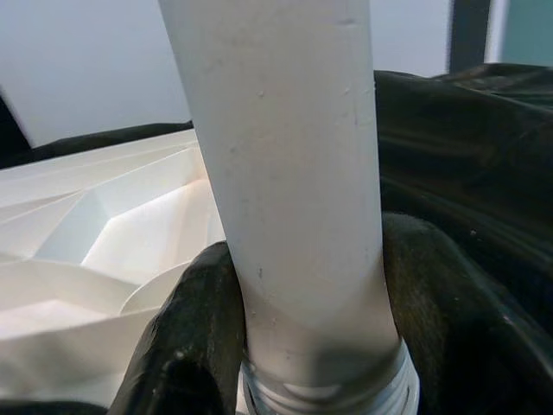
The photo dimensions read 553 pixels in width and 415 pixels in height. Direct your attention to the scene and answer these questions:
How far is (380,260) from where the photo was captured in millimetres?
74

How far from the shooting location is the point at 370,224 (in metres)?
0.07

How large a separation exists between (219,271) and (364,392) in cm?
4.2

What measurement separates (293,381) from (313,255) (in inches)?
1.27

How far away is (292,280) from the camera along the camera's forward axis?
0.07 m

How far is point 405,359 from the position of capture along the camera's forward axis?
8.2 centimetres

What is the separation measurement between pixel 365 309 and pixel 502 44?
29.44 inches

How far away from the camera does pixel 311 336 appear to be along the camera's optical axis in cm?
7.5

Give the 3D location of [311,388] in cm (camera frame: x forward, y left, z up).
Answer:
(7.8, -0.8, -4.1)

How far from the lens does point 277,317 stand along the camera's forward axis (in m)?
0.07

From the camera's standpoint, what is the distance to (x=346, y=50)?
0.06m

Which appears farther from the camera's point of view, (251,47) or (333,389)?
(333,389)

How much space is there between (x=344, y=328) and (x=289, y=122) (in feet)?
0.15

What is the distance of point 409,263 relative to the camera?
71mm

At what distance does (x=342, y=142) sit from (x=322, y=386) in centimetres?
5.4

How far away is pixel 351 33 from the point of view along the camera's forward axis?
0.190 feet

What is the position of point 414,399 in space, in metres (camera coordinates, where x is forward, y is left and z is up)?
(0.082, -0.032, -0.046)

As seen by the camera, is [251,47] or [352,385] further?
[352,385]

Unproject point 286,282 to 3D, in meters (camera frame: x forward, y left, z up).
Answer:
(0.071, -0.002, -0.016)

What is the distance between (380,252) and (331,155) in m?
0.03
